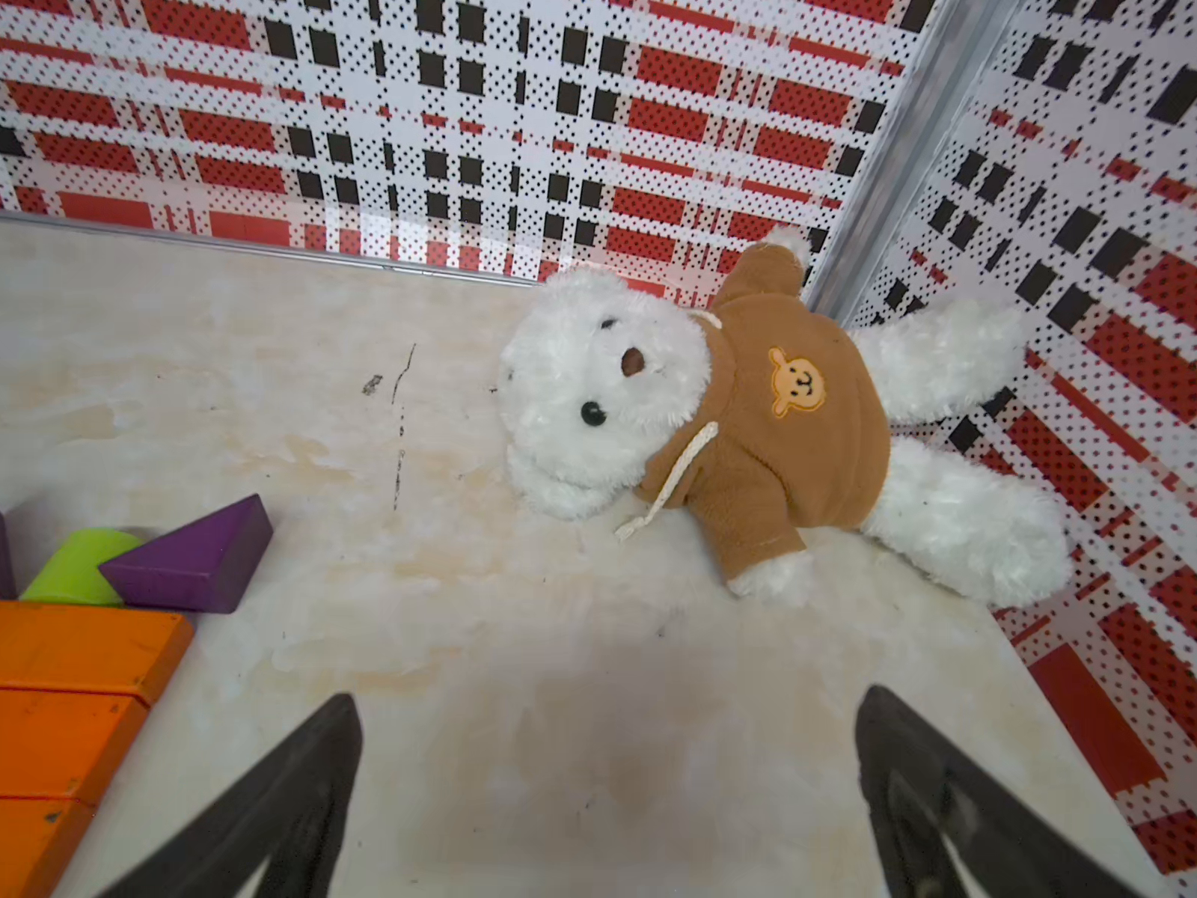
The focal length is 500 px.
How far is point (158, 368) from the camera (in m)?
0.312
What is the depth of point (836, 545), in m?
0.313
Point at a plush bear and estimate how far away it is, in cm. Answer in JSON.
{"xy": [730, 413], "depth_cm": 26.6}
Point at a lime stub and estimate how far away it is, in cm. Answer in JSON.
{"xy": [81, 570], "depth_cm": 20.4}
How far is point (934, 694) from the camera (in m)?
0.256
